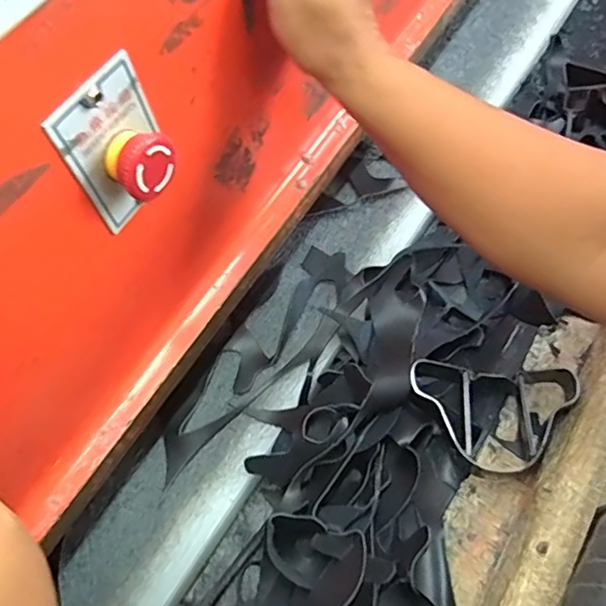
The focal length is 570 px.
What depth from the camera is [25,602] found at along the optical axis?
0.728ft

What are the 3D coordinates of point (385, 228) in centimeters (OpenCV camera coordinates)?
(8.2, -7.4, 56.3)

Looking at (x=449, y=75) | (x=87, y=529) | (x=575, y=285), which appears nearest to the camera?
(x=575, y=285)

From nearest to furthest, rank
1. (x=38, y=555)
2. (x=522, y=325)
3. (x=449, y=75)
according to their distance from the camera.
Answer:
(x=38, y=555) < (x=522, y=325) < (x=449, y=75)

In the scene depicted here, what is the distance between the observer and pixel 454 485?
0.457 metres

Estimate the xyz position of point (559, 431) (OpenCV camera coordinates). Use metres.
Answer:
(0.210, 0.105, 0.463)

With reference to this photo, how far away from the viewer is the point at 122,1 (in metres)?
0.281

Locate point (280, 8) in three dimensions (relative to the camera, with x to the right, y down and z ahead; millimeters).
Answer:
(-13, -177, 340)

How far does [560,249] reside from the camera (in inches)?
13.64

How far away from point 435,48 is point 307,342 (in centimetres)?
40.9

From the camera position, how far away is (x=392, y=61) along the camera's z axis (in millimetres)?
362

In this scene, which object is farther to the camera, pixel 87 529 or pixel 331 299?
pixel 331 299

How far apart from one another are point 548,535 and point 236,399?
0.261 m

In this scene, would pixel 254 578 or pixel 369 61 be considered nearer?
pixel 369 61

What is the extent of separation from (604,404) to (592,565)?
0.206 metres

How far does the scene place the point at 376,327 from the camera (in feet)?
1.689

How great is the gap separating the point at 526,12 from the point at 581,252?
0.493 metres

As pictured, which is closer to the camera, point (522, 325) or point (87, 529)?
point (87, 529)

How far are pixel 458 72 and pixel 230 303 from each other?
40.2cm

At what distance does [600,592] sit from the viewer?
0.261 metres

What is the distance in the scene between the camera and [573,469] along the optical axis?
1.392 ft

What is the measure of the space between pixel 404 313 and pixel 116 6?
338mm

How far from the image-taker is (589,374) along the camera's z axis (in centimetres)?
47.6
